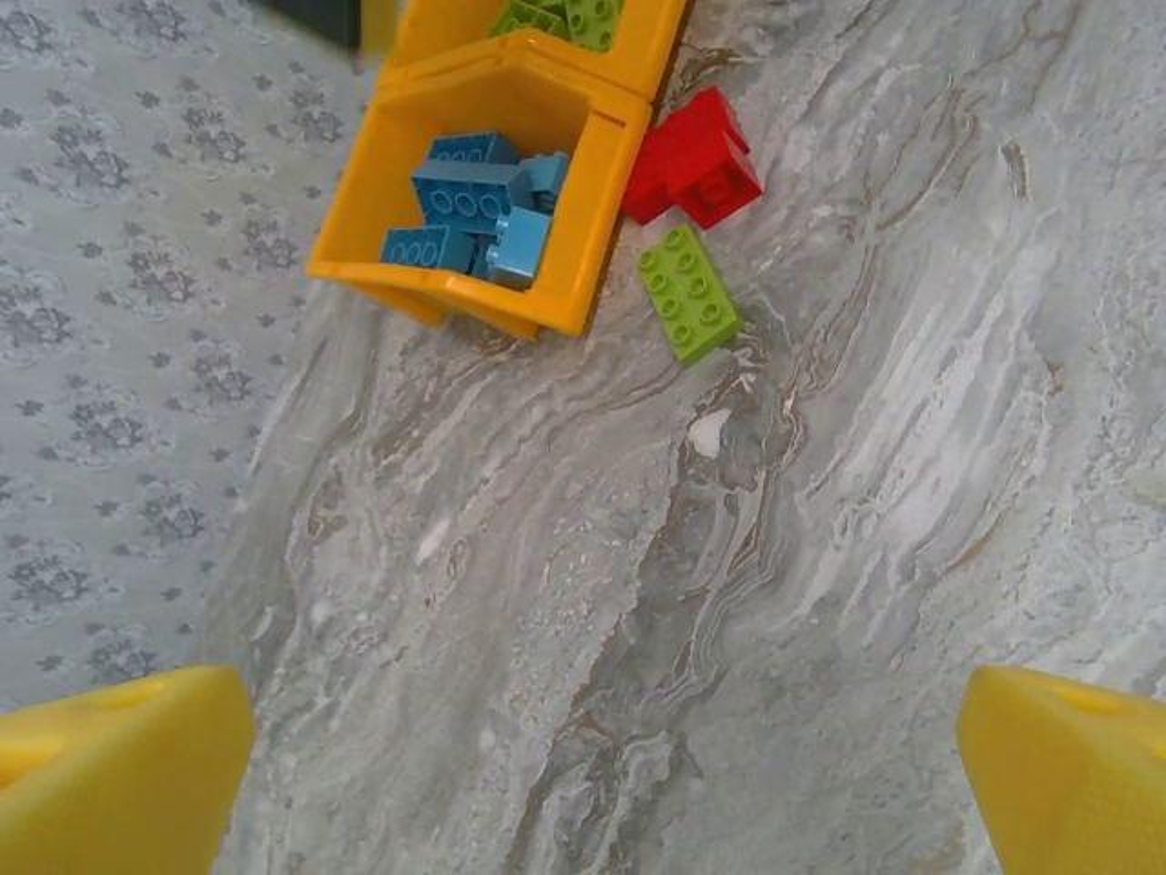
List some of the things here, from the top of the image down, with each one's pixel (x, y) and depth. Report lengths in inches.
1. orange plastic bin: [432, 35], 17.0 in
2. orange plastic bin: [542, 102], 14.1 in
3. red toy brick: [709, 108], 13.0 in
4. blue toy brick: [483, 146], 15.8 in
5. blue toy brick: [547, 174], 14.5 in
6. red toy brick: [711, 179], 12.3 in
7. blue toy brick: [469, 197], 14.8 in
8. red toy brick: [645, 197], 13.7 in
9. blue toy brick: [427, 247], 15.6 in
10. blue toy brick: [514, 261], 13.1 in
11. green toy brick: [696, 312], 12.4 in

